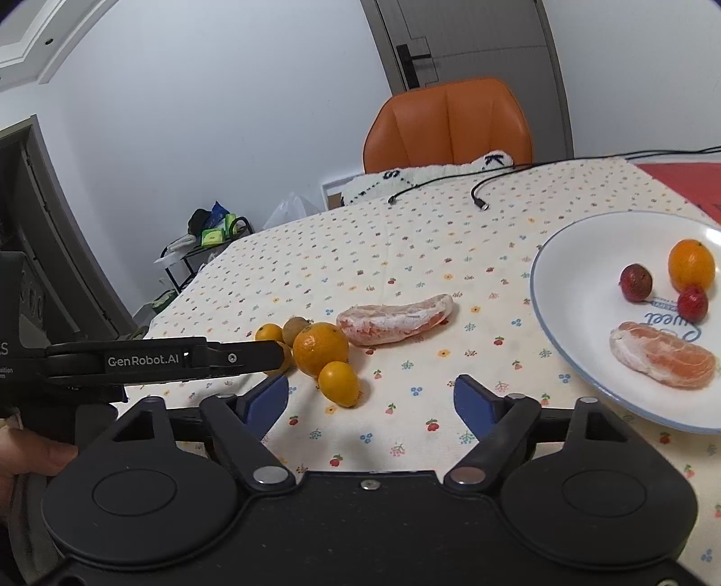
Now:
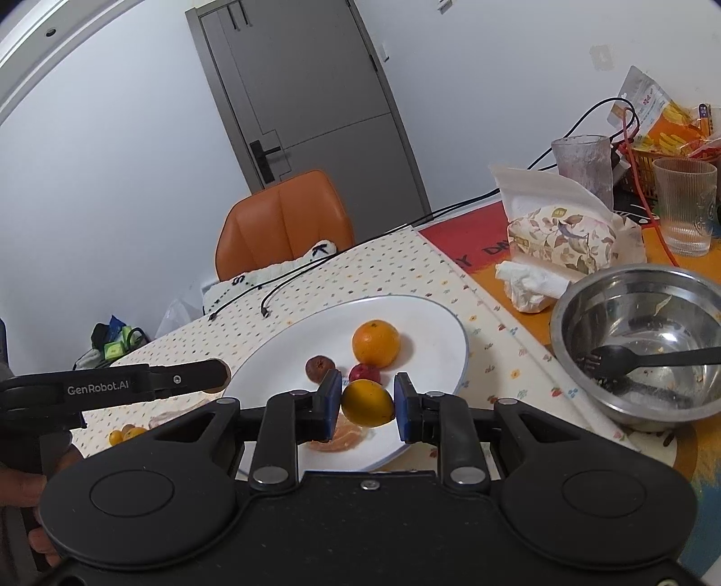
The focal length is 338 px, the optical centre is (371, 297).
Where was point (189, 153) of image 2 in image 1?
[326, 47]
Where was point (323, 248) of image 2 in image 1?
[499, 159]
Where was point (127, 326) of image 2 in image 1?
[231, 214]
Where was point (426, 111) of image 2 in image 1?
[591, 53]
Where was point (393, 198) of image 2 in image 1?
[539, 133]
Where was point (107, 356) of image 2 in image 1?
[204, 243]
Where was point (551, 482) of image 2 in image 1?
on the gripper
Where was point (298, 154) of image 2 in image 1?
[447, 66]
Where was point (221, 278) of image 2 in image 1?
[368, 170]
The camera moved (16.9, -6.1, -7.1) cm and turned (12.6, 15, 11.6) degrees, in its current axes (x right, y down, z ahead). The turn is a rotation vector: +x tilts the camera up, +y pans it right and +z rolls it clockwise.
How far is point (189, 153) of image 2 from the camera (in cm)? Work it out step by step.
Match in image 1: (326, 47)
Lens distortion: too large to triangulate
Depth by eye ≈ 146.4 cm
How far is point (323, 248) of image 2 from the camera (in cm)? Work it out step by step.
Match in image 1: (499, 159)
Lens distortion: too large to triangulate
Depth by eye ≈ 87.2 cm
